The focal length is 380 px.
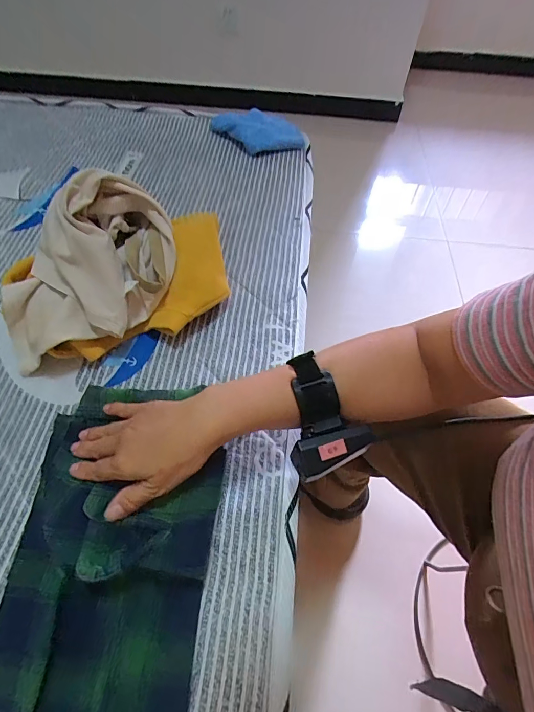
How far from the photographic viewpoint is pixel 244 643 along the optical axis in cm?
30.4

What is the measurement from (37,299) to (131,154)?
0.390m

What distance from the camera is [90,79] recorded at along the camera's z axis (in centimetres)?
206.0

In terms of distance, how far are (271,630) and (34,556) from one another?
202 mm

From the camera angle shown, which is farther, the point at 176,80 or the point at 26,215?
the point at 176,80

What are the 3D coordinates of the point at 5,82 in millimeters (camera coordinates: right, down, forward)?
(-1436, -1504, 2112)

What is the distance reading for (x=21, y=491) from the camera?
0.362m

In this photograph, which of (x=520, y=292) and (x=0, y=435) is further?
(x=0, y=435)

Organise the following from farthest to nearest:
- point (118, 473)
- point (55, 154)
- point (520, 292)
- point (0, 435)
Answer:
point (55, 154), point (0, 435), point (118, 473), point (520, 292)

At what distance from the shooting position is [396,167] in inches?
78.30

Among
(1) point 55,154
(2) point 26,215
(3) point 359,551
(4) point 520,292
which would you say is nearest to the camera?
(4) point 520,292

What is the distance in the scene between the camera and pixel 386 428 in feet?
1.174

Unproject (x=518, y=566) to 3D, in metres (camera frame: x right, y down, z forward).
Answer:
(0.168, 0.141, 0.256)

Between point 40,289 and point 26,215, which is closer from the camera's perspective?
point 40,289

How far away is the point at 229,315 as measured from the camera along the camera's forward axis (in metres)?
0.482

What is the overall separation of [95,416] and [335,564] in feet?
1.920

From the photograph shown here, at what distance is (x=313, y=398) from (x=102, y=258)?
272 mm

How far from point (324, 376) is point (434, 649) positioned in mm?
643

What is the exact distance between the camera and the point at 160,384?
0.426 m

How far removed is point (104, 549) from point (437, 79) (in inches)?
104.66

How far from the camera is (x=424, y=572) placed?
2.406ft

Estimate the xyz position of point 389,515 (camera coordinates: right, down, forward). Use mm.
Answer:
(236, 307, 742)

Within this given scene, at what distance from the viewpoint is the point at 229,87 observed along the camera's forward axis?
6.077ft
